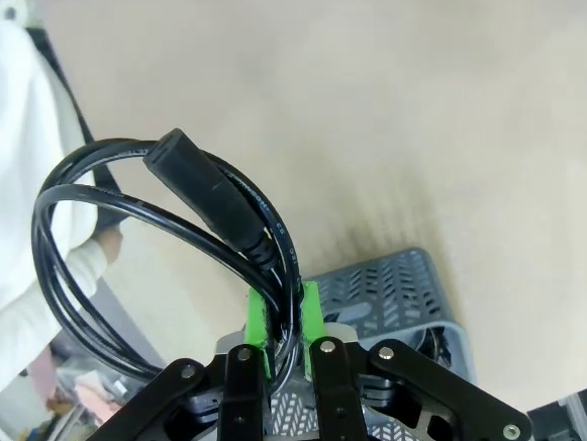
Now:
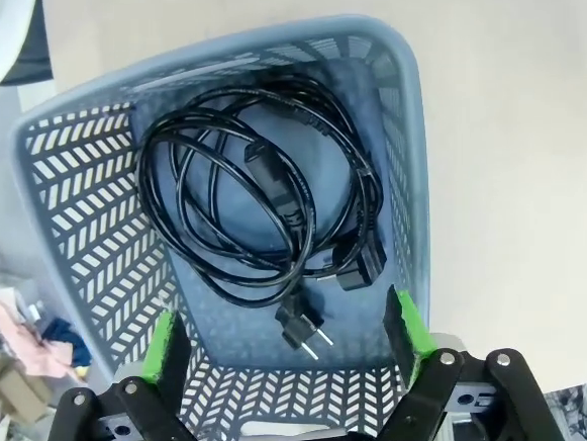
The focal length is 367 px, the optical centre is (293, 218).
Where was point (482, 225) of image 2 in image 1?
[508, 318]
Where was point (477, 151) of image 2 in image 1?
[500, 281]
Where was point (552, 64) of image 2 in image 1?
[547, 212]
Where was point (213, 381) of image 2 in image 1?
out of view
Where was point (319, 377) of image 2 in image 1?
hidden
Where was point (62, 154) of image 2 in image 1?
hidden
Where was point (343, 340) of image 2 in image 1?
hidden
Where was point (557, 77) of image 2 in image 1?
[551, 219]
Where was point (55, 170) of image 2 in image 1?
hidden
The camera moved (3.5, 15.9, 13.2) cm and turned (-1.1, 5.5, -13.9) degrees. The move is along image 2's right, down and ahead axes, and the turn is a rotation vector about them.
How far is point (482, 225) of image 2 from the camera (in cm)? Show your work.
Same point in image 1: (508, 318)
Lens distortion: too large to triangulate
Depth by eye ≈ 26.5 cm
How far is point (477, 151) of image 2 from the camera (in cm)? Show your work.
Same point in image 1: (500, 281)
Lens distortion: too large to triangulate
Depth by eye ≈ 24.3 cm
